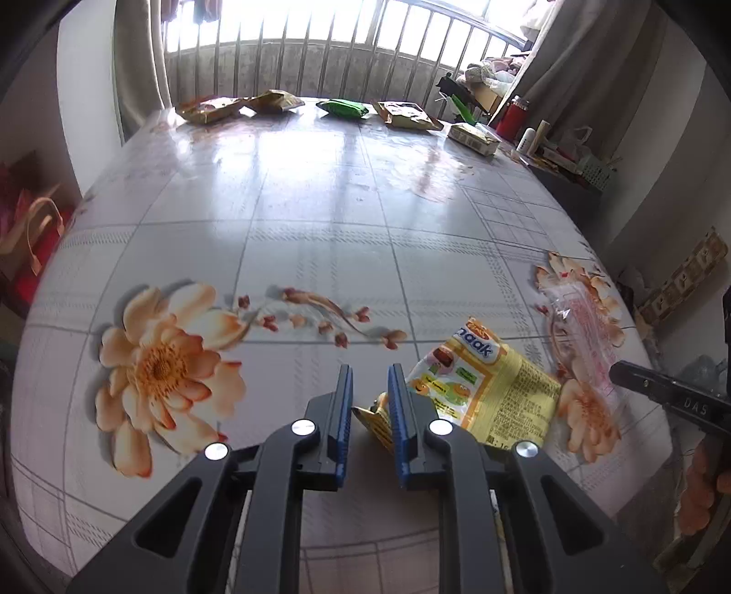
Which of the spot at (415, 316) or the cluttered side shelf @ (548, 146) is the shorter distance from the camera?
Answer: spot at (415, 316)
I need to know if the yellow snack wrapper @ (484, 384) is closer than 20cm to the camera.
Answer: yes
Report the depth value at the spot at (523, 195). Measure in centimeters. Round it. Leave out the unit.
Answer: 32
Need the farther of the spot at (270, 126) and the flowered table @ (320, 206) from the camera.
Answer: spot at (270, 126)
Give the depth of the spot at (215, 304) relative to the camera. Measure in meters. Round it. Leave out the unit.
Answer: 0.14
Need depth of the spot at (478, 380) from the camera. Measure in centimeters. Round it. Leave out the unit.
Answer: 12
